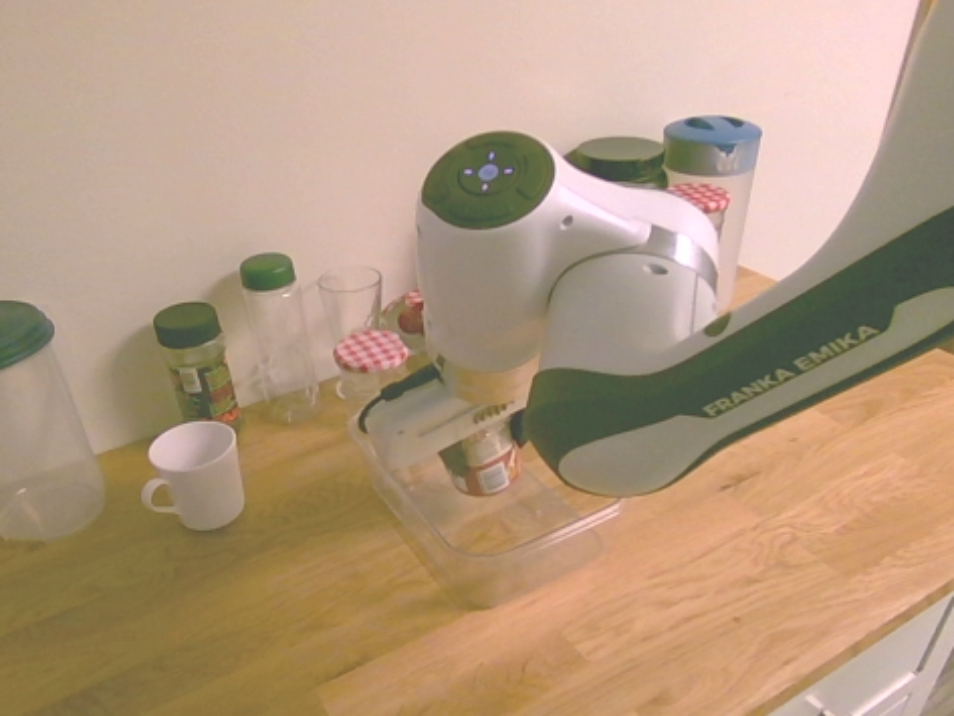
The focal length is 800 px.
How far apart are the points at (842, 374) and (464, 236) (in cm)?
19.3
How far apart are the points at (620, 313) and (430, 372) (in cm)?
17.1
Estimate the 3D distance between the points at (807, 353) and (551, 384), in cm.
13.0
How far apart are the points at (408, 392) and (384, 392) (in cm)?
2.0
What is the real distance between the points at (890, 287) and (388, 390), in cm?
32.2
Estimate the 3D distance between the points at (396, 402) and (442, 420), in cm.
4.8
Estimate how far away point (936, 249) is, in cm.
29.0
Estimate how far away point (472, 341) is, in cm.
49.3
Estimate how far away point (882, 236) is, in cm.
30.3
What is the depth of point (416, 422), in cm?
57.0
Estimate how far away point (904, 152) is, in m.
0.30
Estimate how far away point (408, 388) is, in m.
0.55
